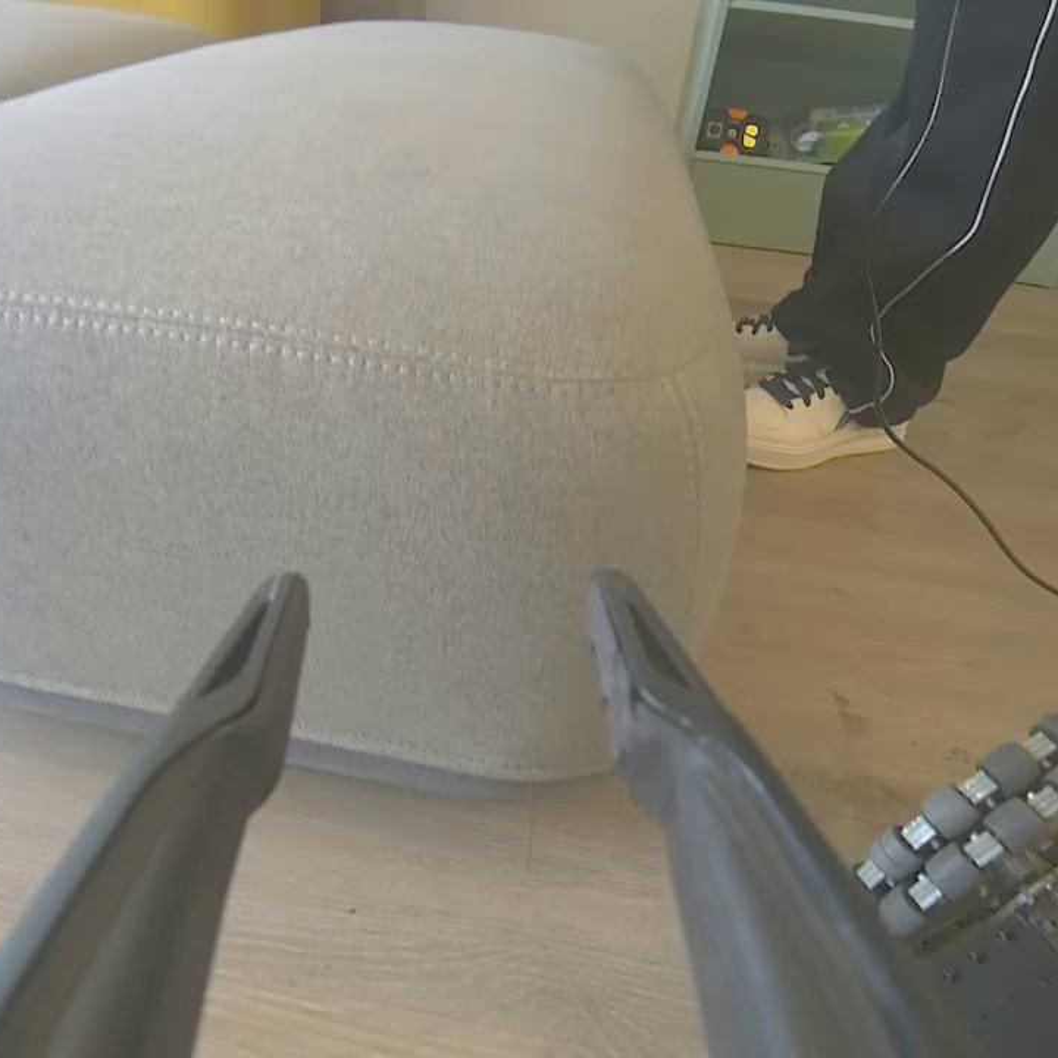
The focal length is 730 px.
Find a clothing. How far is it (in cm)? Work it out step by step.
Position in the image: (960, 178)
Edges: (867, 129), (1054, 224)
Apparent size = sqrt((1054 - 867)^2 + (224 - 129)^2) = 210 px
Real size ≈ 20.4 cm
Depth = focal length * real size / apparent size = 730 * 20.4 / 210 = 70.9 cm
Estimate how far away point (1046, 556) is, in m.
0.783
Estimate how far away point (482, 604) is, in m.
0.317
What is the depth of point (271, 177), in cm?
35.6
